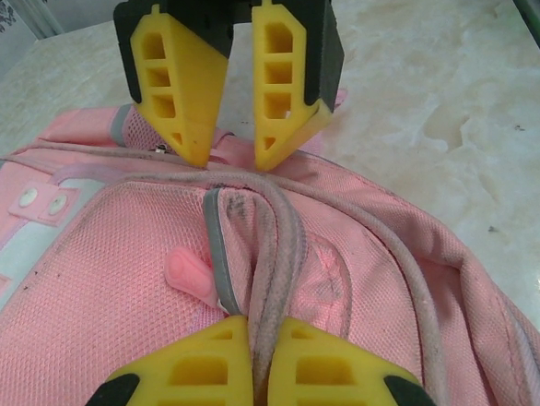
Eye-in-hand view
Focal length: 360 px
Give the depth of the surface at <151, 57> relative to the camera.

About 5.9 inches.

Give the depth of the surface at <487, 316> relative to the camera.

About 4.8 inches.

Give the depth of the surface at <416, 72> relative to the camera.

About 11.9 inches.

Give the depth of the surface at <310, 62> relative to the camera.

About 5.0 inches.

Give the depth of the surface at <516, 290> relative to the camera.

About 7.0 inches.

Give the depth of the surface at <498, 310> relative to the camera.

About 4.9 inches.

